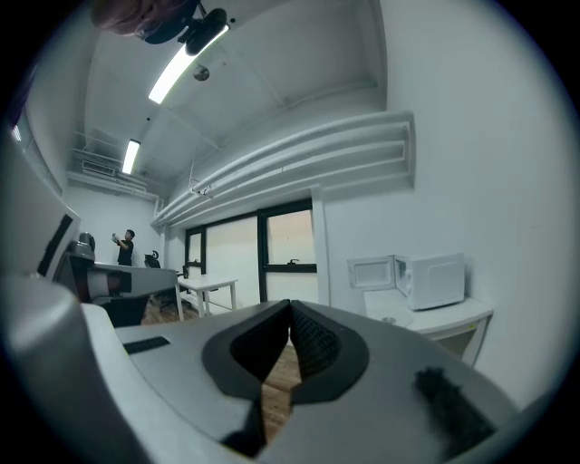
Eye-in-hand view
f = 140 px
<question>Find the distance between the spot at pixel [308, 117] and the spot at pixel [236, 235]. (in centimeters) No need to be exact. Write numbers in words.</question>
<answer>Two hundred nineteen centimetres</answer>
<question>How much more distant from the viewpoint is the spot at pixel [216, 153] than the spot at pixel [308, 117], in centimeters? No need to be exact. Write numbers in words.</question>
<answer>Ninety-two centimetres</answer>
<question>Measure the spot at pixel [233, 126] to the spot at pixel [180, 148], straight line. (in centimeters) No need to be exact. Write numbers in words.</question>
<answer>One hundred thirty-eight centimetres</answer>
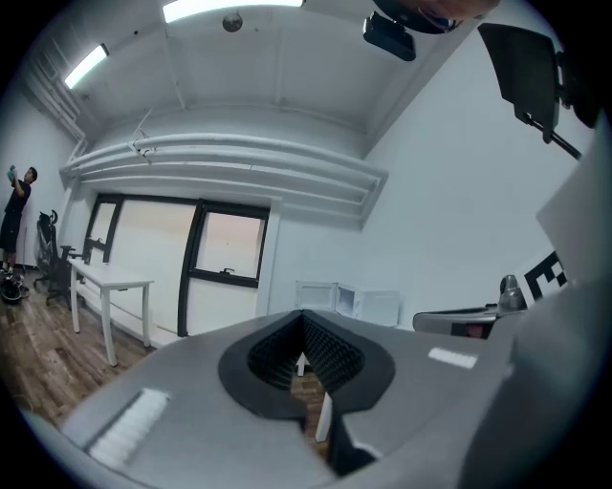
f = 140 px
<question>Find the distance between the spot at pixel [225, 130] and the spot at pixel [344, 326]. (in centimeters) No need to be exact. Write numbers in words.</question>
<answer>Two hundred twenty-three centimetres</answer>
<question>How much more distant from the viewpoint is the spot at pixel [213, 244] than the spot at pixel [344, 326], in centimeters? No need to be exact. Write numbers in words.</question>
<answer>One hundred fifty centimetres</answer>
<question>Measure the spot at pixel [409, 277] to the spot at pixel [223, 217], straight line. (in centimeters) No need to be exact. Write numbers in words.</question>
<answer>One hundred ninety-nine centimetres</answer>
